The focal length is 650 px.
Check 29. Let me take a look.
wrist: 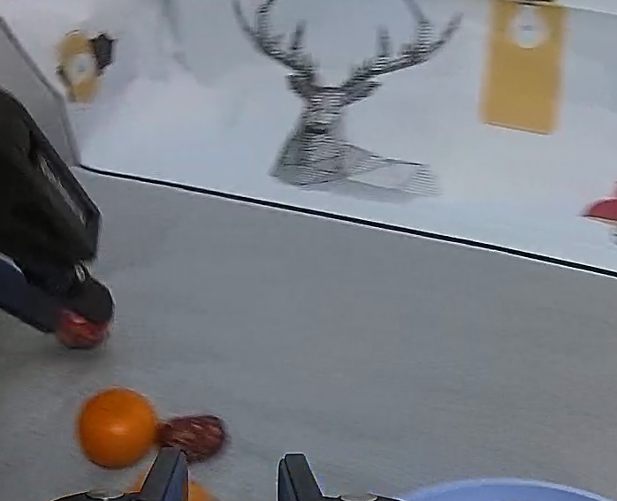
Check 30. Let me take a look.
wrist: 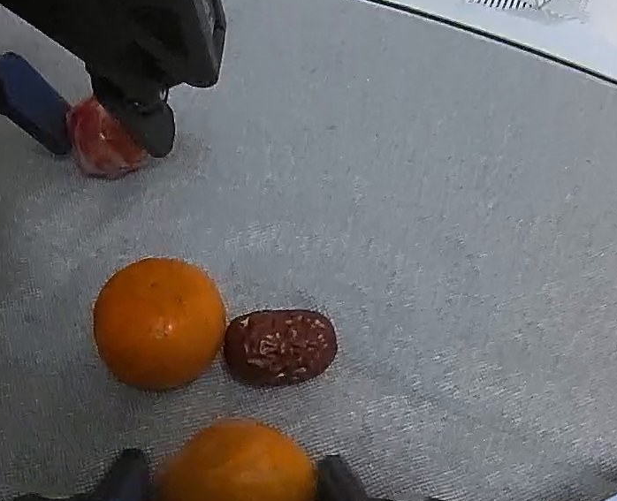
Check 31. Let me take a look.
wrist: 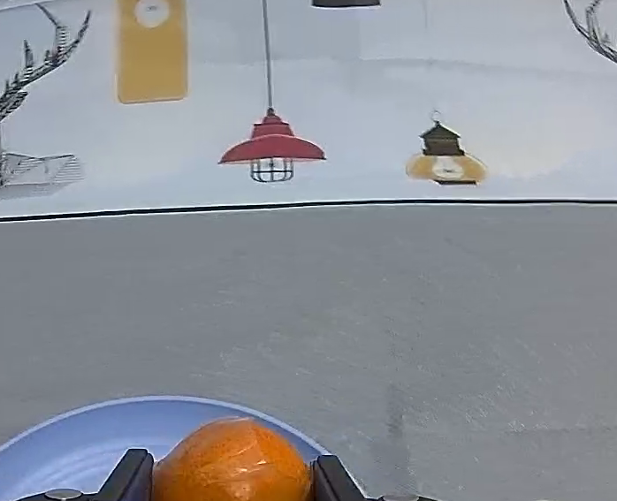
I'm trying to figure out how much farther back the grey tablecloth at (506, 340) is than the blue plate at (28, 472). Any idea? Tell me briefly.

Something like 9.0 cm.

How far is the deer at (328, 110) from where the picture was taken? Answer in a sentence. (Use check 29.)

I'd estimate 53.8 cm.

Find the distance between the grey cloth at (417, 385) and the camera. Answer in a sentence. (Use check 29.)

It's about 33.7 cm away.

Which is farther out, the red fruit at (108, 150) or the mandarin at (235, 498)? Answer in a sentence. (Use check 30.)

The farther one is the red fruit.

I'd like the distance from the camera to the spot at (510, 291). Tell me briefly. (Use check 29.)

Estimated at 39.9 cm.

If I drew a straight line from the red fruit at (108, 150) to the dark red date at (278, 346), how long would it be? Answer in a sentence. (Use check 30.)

They're about 9.6 cm apart.

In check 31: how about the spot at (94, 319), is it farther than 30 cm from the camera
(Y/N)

Y

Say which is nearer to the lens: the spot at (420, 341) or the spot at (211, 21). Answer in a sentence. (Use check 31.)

That's the spot at (420, 341).

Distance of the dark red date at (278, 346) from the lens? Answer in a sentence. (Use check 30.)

I'd say 18.6 cm.

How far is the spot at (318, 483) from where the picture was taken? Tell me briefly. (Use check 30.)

Roughly 12.8 cm from the viewpoint.

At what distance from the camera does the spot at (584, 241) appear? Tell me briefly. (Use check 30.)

23.7 cm, roughly.

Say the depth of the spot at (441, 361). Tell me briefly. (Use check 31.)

Close to 35.4 cm.

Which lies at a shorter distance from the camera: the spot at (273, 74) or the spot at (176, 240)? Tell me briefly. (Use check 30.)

Should be the spot at (176, 240).

